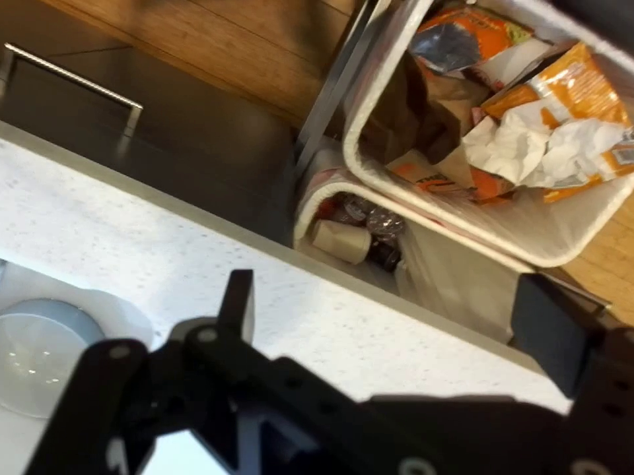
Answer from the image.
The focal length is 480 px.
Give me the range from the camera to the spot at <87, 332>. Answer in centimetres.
67 cm

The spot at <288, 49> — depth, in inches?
49 in

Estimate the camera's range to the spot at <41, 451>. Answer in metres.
0.08 m

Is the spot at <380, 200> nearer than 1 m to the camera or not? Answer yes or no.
yes

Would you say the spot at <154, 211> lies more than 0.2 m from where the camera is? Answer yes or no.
yes

